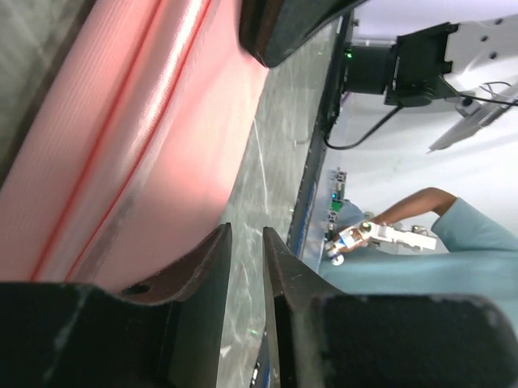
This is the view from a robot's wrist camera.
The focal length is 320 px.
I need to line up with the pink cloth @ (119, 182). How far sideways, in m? left: 0.026
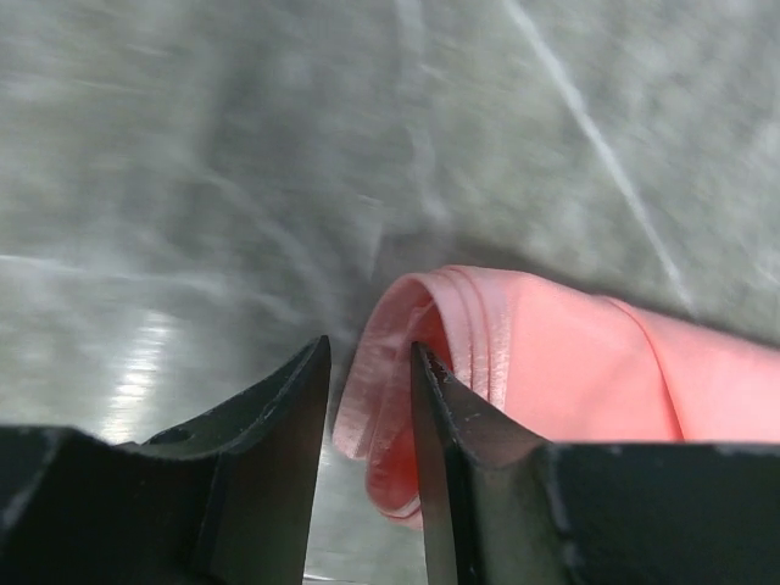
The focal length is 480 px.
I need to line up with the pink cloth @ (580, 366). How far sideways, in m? right: 0.073
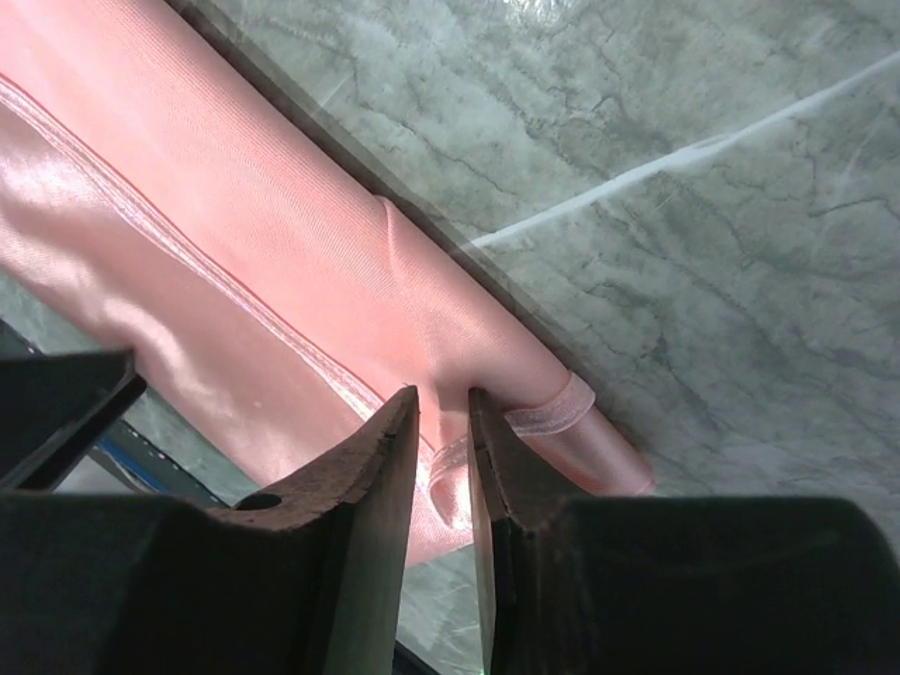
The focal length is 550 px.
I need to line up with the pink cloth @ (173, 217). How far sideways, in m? left: 0.079
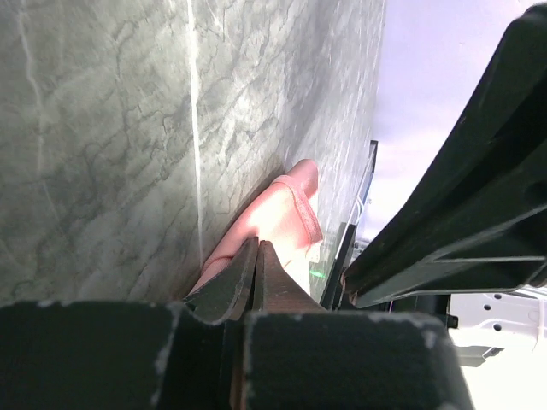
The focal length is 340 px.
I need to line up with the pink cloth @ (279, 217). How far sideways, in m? right: 0.009
